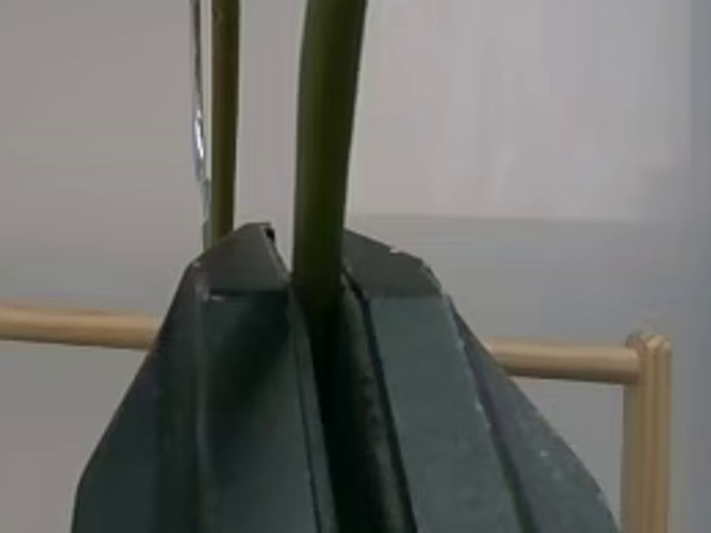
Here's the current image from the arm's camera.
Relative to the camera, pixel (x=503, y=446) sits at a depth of 0.070 m.
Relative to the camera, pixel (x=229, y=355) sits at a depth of 0.072 m.
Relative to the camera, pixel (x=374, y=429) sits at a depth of 0.069 m.
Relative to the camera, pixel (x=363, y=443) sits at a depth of 0.069 m.
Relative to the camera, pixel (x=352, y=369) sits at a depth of 0.074 m.
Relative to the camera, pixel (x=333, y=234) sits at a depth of 0.082 m.
